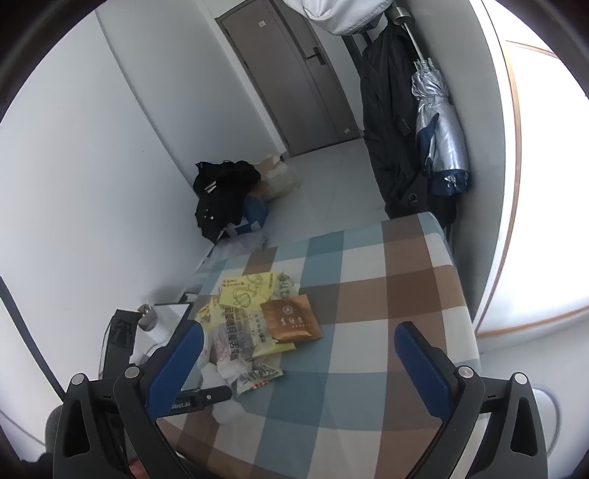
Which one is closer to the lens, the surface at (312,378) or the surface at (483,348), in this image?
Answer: The surface at (312,378)
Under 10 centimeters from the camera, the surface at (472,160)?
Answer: No
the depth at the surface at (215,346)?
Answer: 27.9 centimeters
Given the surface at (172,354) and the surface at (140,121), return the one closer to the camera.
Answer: The surface at (172,354)
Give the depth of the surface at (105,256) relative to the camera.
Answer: 79.6 centimeters
